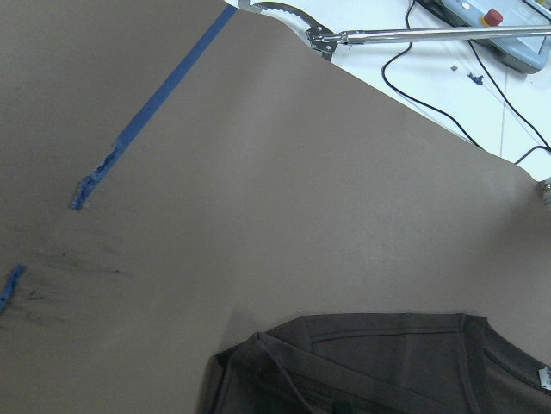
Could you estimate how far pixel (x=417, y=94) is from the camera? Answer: The camera is 59.7 cm from pixel (x=417, y=94).
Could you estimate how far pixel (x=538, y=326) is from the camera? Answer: The camera is 34.0 cm from pixel (x=538, y=326).
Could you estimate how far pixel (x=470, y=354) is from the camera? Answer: The camera is 30.6 cm from pixel (x=470, y=354).
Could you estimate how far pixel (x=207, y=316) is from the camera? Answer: The camera is 25.5 cm from pixel (x=207, y=316).
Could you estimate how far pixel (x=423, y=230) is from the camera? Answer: The camera is 34.4 cm from pixel (x=423, y=230).
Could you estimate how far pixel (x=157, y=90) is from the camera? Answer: The camera is 31.7 cm from pixel (x=157, y=90).
